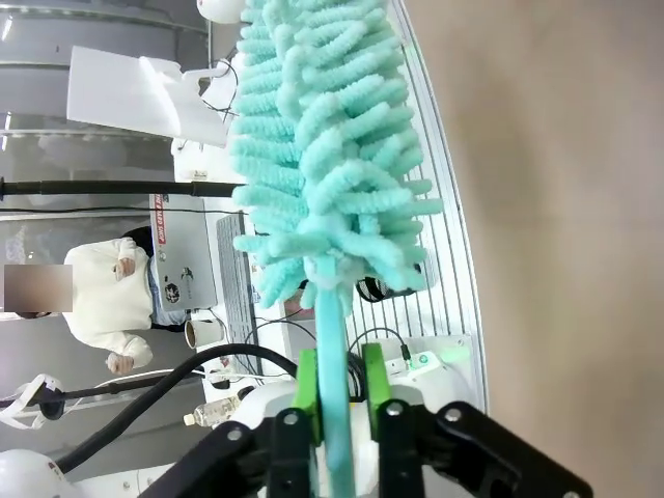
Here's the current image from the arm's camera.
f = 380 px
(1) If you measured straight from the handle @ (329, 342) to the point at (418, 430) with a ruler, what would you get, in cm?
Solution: 4.4 cm
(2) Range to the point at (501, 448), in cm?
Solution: 8.1 cm
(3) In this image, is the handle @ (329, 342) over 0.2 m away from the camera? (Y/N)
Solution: N
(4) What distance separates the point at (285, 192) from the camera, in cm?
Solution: 12.7 cm
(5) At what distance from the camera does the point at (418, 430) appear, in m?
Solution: 0.096 m
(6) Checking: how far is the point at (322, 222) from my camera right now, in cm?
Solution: 11.8 cm
